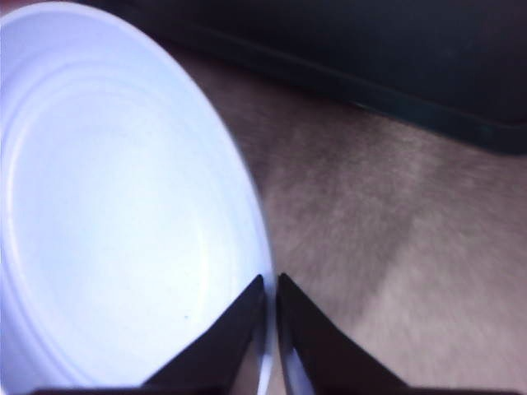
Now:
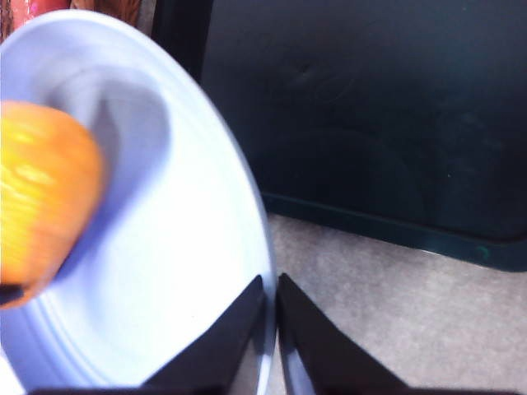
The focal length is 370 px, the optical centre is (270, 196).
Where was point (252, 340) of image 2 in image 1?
on the gripper
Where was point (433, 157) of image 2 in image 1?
[453, 25]
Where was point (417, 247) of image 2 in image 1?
[412, 124]
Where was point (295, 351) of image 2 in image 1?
on the gripper
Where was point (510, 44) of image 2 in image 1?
out of view
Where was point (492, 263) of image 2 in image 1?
[487, 147]
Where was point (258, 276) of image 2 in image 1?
on the gripper
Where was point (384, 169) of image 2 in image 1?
[395, 32]
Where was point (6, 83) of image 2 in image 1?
out of view
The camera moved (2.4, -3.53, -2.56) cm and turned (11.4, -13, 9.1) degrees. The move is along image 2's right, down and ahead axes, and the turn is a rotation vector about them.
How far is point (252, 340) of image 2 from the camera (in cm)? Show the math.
In image 1: it moves with the camera, so can't triangulate
Depth ≈ 8.7 cm
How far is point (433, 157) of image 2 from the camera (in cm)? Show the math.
In image 1: (453, 25)
Lens distortion: small
Corrected for the turn = (453, 25) rotated by (-11.4, 13, -9.1) degrees = (524, 57)
Disparity in y = 57 - 157 = -100 px
Pixels from centre = 57 - 196 = -139 px
Depth = (focal length · move down - pixels from centre · move ahead) / disparity = (370 · (-3.53) - (-139) · (-2.56)) / (-100) = (-1306.1 - 355.84) / (-100) = -1661.94 / (-100) = 16.6 cm
